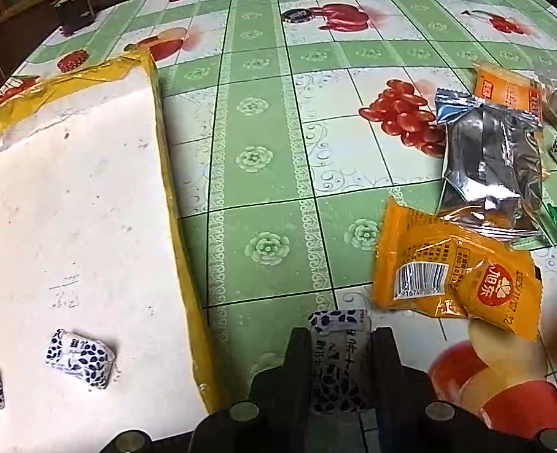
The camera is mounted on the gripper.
Camera-to-spot at (324, 272) range? 0.180 m
Which is the closer of the two, the spot at (158, 230) or the spot at (30, 189)? The spot at (158, 230)
depth of the spot at (136, 237) 0.205 m
For this image, determine the depth of the spot at (409, 203). 0.199 m
